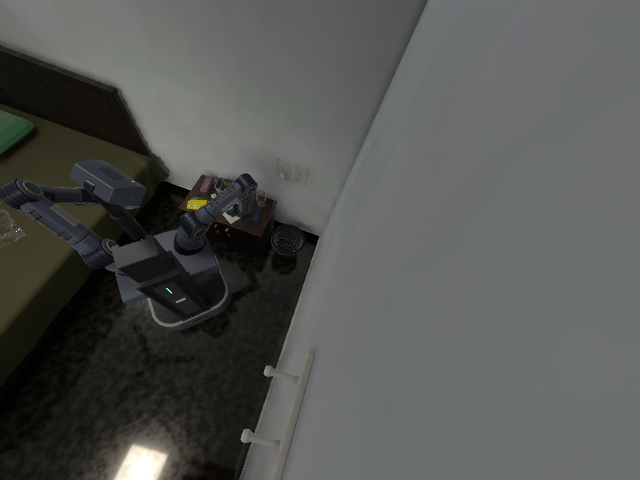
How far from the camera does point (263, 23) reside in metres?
1.009

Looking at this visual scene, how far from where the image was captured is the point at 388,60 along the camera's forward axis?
3.273 ft

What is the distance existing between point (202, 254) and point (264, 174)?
0.704 metres

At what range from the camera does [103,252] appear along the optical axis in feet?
3.671

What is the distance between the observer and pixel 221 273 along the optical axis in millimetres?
1816

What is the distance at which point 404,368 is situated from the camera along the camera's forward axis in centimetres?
20.3

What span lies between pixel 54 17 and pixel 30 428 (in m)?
2.197

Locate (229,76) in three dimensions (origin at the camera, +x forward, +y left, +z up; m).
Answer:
(1.240, 0.439, 0.793)

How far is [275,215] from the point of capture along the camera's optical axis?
2.217 metres

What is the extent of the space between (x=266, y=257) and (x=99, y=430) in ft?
4.805

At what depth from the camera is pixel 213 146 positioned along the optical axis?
1.693m

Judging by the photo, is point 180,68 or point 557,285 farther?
point 180,68

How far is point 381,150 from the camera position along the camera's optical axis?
0.691m

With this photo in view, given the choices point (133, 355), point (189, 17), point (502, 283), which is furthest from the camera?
point (133, 355)

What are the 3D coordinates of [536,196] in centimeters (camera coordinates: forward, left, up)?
(13.6, -11.5, 2.3)

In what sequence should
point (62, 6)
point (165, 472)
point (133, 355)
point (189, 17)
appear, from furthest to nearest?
point (133, 355)
point (165, 472)
point (62, 6)
point (189, 17)

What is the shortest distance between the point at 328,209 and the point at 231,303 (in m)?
1.041

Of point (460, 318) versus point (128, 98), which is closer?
point (460, 318)

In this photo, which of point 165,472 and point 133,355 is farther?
point 133,355

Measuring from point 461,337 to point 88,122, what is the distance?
8.114 feet

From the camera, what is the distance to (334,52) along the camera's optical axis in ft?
3.367

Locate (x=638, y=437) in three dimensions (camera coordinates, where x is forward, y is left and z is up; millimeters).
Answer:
(72, -90, -56)

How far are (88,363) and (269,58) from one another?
2.099m
